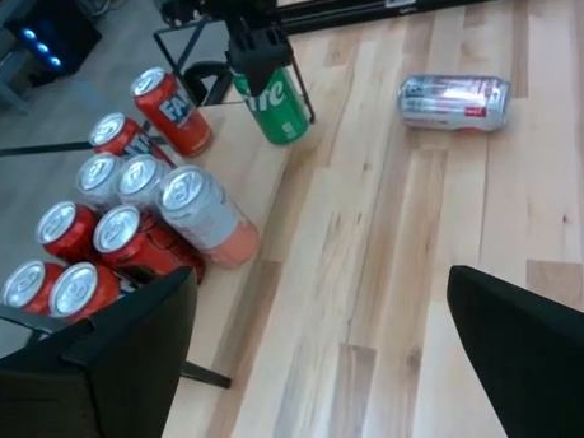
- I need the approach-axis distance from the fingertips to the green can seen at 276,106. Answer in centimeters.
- 43.7 cm
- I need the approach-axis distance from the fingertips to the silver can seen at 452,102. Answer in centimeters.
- 40.7 cm
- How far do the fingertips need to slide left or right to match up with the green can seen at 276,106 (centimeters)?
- 2.3 cm left
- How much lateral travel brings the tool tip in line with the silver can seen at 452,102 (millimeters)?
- 186 mm right
